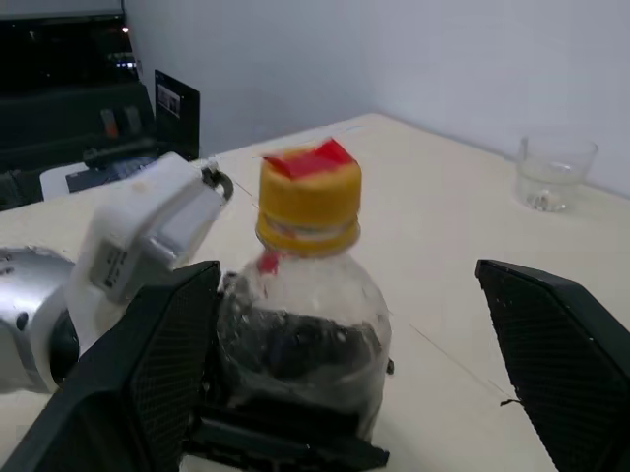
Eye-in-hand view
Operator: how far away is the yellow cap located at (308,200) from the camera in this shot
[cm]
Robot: 9.1 cm.
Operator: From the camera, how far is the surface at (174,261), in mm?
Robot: 109 mm.
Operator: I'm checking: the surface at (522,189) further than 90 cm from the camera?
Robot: No.
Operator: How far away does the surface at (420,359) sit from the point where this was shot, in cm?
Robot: 30.3 cm.
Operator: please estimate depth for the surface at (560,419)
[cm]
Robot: 7.1 cm.
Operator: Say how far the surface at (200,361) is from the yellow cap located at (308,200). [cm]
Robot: 4.4 cm.
